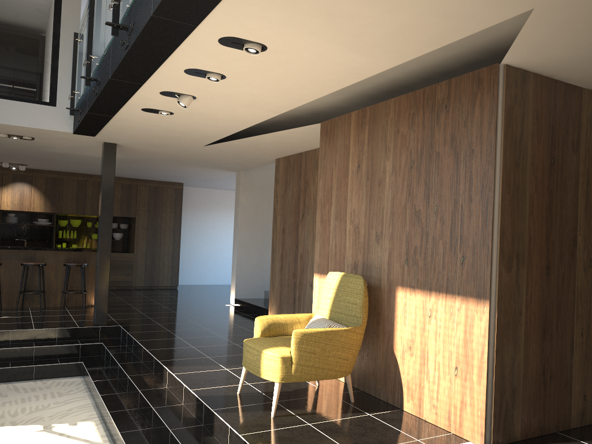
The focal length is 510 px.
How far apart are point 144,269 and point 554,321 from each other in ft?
34.3

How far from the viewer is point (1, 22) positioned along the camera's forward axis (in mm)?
26344

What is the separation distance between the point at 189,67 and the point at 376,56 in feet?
4.81

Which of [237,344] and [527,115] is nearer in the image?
[527,115]

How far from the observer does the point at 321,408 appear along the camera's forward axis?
4.24 meters

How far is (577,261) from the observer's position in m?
4.03

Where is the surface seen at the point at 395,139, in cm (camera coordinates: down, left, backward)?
(-80, -88, -454)

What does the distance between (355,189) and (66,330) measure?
4.73 metres

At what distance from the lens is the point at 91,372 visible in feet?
20.7

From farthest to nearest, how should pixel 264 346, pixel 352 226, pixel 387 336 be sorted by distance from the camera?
pixel 352 226 → pixel 387 336 → pixel 264 346

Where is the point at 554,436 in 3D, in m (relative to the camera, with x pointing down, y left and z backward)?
(1.55, -1.94, -3.84)

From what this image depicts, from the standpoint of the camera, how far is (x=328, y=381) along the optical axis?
16.6 ft

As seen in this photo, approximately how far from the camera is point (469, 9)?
9.24 feet

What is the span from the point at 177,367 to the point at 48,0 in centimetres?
2435

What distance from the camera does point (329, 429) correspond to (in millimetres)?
3769

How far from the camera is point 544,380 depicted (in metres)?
3.85

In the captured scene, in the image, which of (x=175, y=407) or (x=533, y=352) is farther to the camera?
(x=175, y=407)

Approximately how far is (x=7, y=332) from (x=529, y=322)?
6.39 m

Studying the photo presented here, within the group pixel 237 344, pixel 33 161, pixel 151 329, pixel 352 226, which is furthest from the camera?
pixel 33 161

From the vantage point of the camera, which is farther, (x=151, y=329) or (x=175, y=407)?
(x=151, y=329)

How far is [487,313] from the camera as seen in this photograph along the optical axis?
141 inches

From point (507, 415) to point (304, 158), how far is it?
4.81 m

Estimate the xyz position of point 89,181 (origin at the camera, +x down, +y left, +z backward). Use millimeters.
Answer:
(-1121, 4849, -12027)
